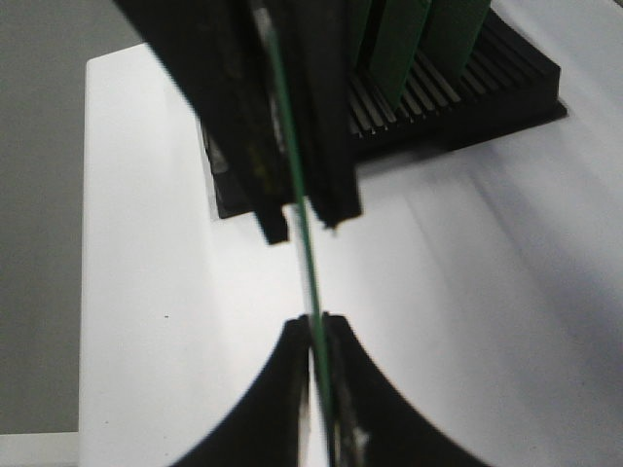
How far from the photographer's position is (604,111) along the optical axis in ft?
1.18

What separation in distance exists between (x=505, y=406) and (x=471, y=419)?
0.064 ft

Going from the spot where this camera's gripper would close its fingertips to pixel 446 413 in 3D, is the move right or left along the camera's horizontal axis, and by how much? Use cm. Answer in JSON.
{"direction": "right", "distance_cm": 7.0}

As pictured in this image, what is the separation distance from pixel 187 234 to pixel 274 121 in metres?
0.28

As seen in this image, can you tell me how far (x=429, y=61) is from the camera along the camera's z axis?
370mm

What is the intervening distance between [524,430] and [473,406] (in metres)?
0.03

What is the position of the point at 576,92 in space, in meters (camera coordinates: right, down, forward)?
(0.207, -0.100, 0.373)

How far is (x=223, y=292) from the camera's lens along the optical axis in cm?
31.8

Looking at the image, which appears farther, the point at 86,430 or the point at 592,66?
the point at 592,66

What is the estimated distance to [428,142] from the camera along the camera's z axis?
0.36 m

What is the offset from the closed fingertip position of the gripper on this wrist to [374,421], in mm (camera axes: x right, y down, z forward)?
(7, -3, -45)

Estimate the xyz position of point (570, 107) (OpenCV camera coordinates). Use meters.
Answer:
(0.198, -0.087, 0.365)

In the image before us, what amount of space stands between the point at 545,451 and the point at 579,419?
0.081ft

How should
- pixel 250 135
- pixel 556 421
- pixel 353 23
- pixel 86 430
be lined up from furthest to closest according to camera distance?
pixel 353 23 > pixel 86 430 > pixel 556 421 > pixel 250 135

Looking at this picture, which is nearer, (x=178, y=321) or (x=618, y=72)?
(x=178, y=321)

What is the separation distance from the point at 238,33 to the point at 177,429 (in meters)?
0.25

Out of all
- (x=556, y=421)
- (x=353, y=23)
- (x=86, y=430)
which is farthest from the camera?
(x=353, y=23)

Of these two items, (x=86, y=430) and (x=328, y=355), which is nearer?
(x=328, y=355)

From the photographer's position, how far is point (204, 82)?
0.266ft

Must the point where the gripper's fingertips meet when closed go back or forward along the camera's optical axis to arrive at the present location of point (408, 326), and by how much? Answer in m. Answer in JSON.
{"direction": "forward", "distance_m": 0.169}

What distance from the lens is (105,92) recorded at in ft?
1.53

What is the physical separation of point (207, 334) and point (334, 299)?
82 mm

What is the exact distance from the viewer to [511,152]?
0.35 metres

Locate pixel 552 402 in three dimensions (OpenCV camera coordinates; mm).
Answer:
(126, 93, 250)

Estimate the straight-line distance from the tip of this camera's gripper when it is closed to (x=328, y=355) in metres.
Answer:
0.02

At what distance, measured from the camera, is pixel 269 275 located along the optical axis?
0.32m

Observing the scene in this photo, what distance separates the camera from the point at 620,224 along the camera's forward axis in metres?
0.30
